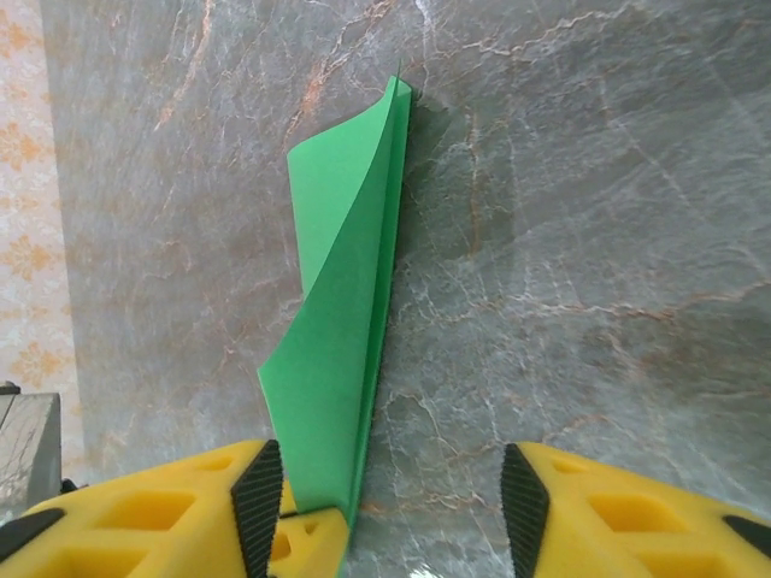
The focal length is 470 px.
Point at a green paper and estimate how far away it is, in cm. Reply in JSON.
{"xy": [319, 373], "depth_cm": 16.5}
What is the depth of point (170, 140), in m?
0.30
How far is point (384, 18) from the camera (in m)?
0.16
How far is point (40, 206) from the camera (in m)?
0.60
